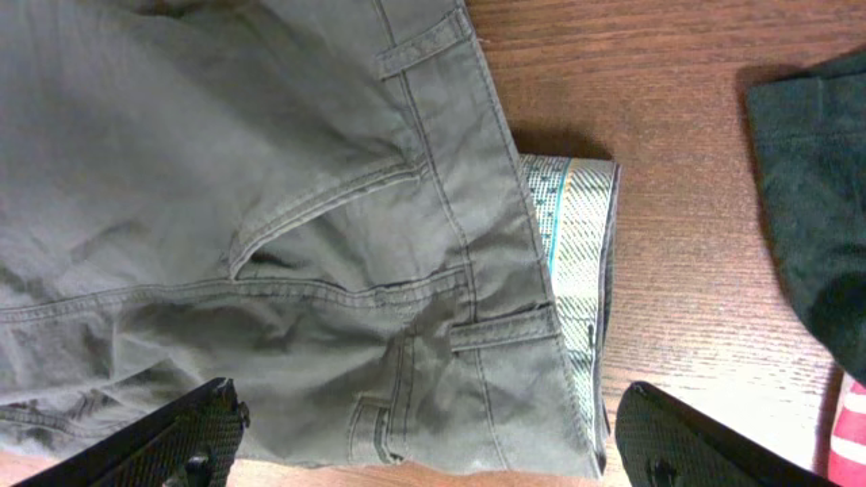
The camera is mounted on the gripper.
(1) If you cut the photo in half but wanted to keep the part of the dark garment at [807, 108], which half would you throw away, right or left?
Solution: left
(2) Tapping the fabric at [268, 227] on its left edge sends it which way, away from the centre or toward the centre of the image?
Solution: toward the centre
